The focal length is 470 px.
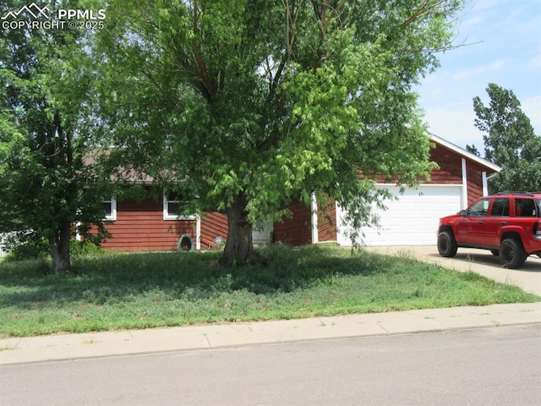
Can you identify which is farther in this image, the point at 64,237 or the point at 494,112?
the point at 494,112

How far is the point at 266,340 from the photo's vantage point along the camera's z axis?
288 inches

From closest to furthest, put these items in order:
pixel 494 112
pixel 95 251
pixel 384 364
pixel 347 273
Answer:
pixel 384 364, pixel 347 273, pixel 95 251, pixel 494 112

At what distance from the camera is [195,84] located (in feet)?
35.9

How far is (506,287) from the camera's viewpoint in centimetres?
1055

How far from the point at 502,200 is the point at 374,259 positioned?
12.8ft

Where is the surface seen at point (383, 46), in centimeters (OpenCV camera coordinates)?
(253, -351, 1061)

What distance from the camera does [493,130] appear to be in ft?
100

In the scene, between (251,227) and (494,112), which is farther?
(494,112)

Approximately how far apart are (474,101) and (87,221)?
27.5 m

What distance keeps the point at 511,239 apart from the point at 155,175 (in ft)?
31.0

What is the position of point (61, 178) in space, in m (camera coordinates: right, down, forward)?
(-5.11, -0.59, 11.58)

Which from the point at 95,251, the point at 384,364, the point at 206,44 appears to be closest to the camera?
the point at 384,364

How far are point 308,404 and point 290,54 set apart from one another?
7.66 m

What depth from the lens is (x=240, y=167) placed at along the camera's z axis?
9266 millimetres

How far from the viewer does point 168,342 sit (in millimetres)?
7176

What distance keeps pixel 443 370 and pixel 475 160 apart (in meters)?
15.4

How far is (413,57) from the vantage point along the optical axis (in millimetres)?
11258

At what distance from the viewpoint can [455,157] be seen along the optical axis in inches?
751

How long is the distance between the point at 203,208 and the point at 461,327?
212 inches

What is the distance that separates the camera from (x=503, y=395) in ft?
15.3

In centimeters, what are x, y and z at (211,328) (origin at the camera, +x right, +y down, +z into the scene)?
(-101, 215, 811)

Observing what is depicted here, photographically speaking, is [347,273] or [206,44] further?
[347,273]
